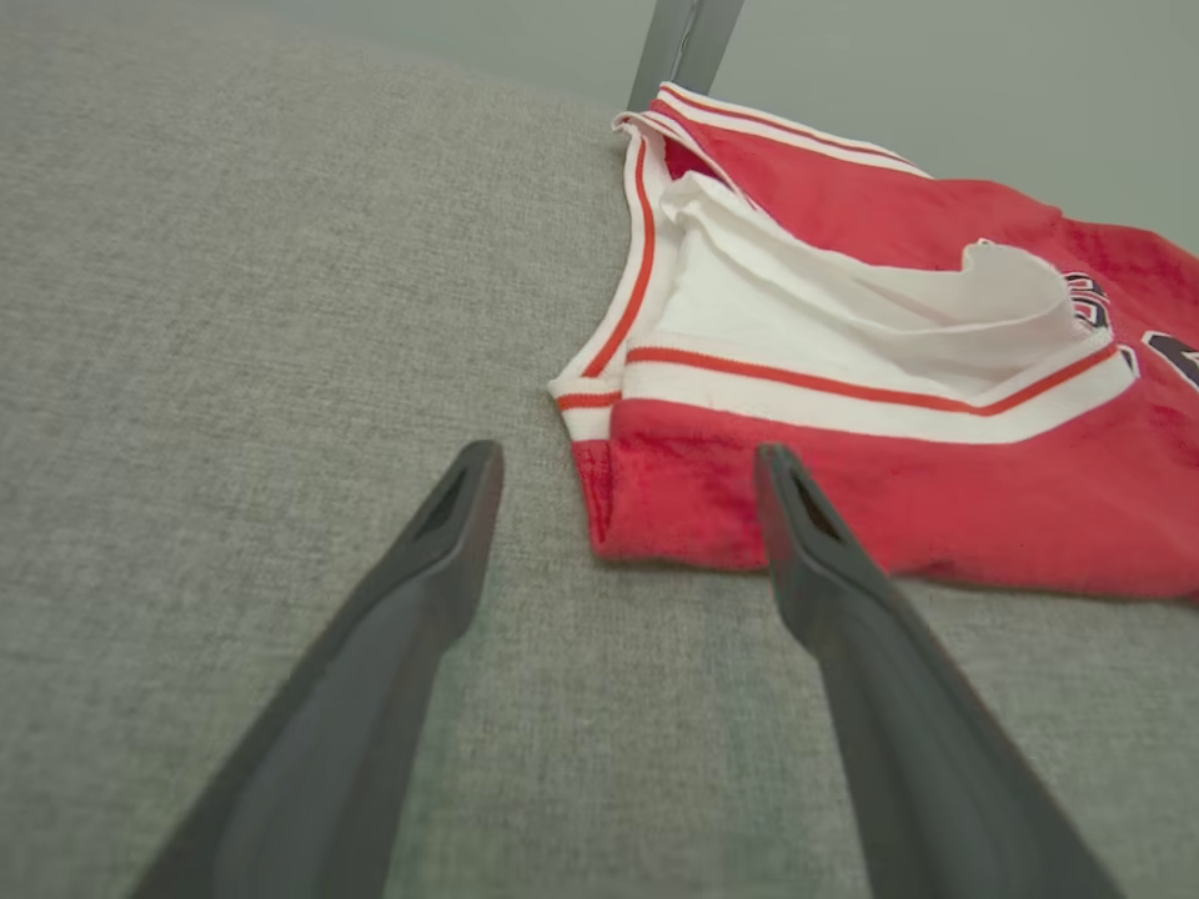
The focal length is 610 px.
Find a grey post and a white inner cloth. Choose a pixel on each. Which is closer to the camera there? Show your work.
Grey post: pixel (685, 45), depth ≈ 55.6 cm
White inner cloth: pixel (809, 314), depth ≈ 17.0 cm
Depths: 17.0 < 55.6
Closer: white inner cloth
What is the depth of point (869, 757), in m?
0.065
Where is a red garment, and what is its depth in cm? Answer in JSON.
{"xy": [933, 511], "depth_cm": 13.8}
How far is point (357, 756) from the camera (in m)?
0.061
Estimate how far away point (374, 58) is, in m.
0.251
